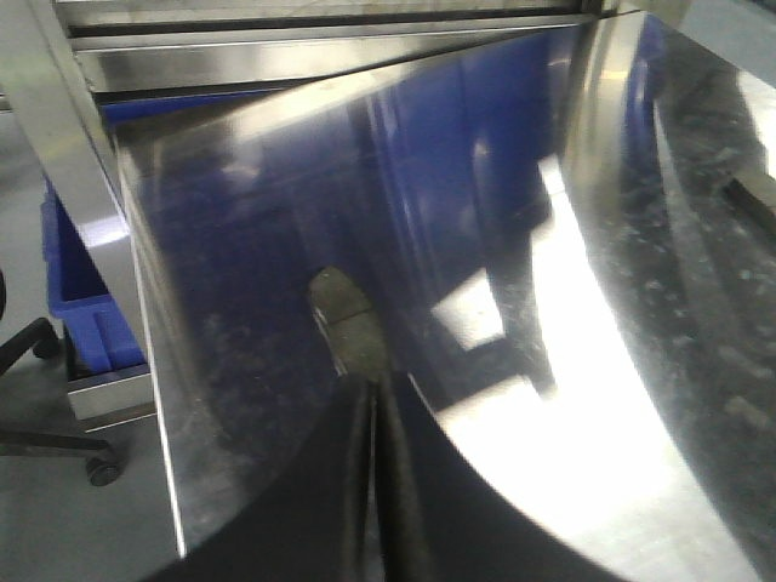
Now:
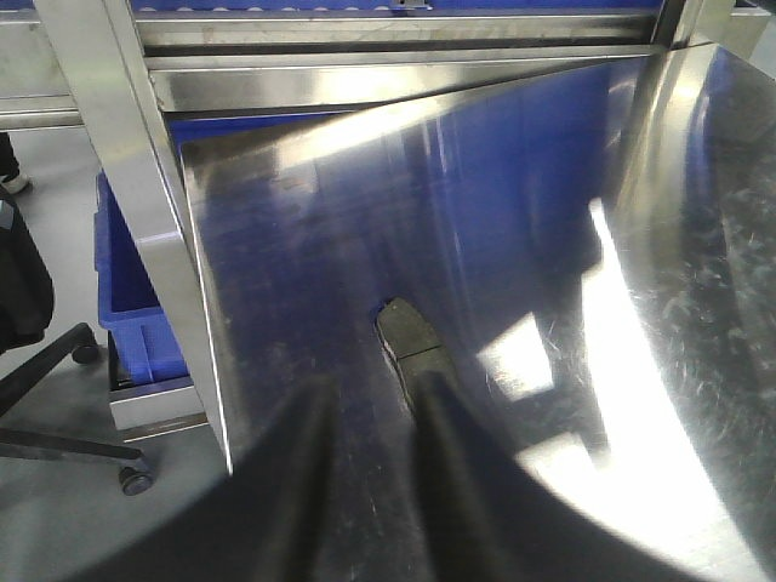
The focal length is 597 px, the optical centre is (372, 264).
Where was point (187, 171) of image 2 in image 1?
[121, 151]
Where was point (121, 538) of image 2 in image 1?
[91, 529]
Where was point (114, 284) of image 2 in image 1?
[64, 273]
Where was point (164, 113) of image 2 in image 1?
[94, 94]
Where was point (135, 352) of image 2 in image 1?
[89, 340]
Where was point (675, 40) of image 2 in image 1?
[605, 9]
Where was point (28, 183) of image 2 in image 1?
out of view
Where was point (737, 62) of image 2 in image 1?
[666, 27]
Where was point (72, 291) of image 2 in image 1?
[29, 286]
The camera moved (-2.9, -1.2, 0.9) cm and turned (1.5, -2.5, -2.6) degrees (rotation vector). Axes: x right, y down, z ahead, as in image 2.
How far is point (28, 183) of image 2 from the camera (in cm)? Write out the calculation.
Match in image 1: out of view, so can't triangulate
Depth ≈ 194.2 cm
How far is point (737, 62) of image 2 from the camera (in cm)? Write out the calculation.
Match in image 1: (666, 27)
Lens distortion: small
With the camera's turn undone = (666, 27) rotated by (-1.5, 2.5, 2.6) degrees = (706, 54)
Shift in x = 706 - 737 = -31 px
Pixels from centre = 706 - 372 = 334 px
Depth = (focal length × move right - pixels from centre × move ahead) / shift = (597 × (-2.9) - 334 × 0.9) / (-31) = (-1731.3 - 300.6) / (-31) = -2031.9 / (-31) = 65.5 cm
